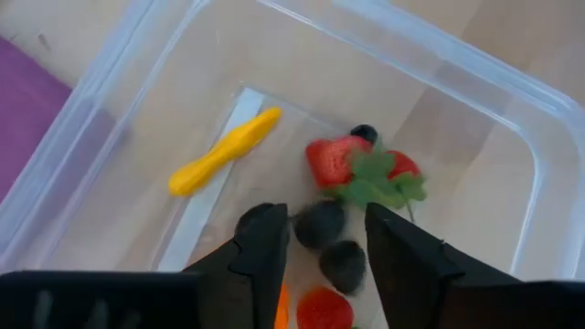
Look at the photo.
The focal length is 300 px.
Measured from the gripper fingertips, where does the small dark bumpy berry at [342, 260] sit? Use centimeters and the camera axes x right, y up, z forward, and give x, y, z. (1.1, -2.3, 2.3)
